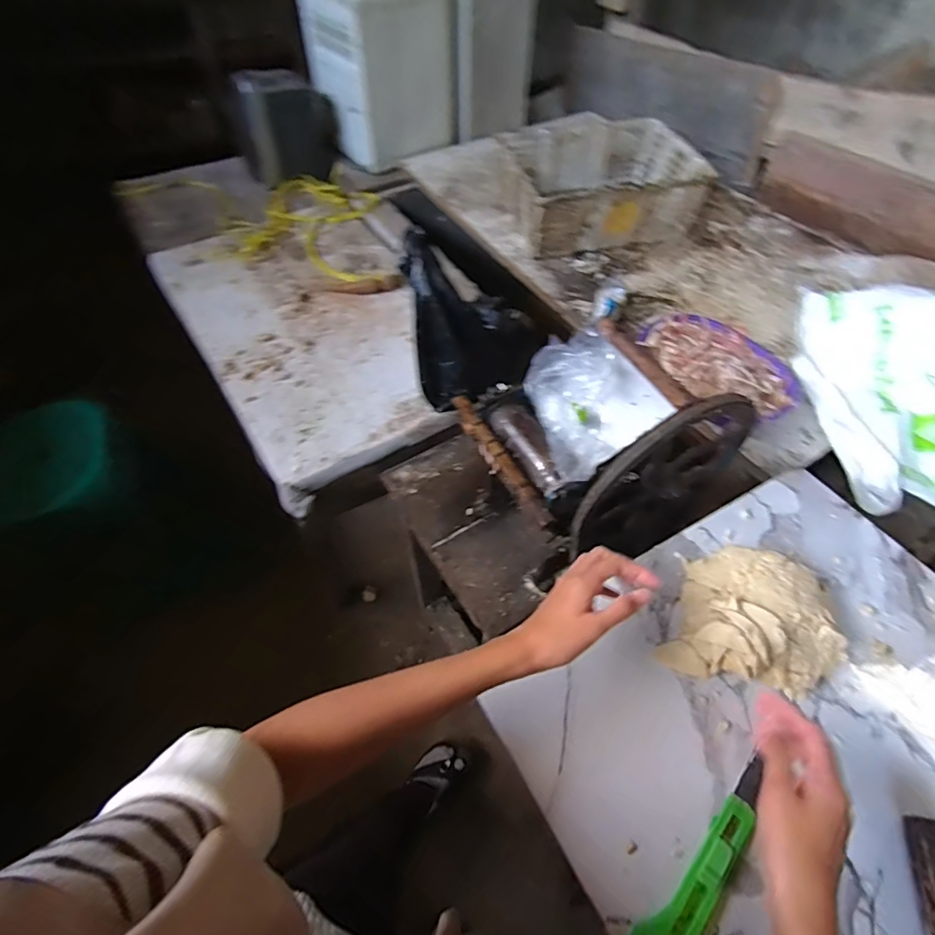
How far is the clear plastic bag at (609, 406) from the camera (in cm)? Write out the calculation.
Opposite edges: (558, 473), (660, 392)
Real size ≈ 16.6 cm
Size in pixels = √((660 − 558)² + (473 − 392)²) = 130 px
Focal length ≈ 510 px
Depth = focal length × real size ÷ size in pixels = 510 × 16.6 ÷ 130 = 65.1 cm
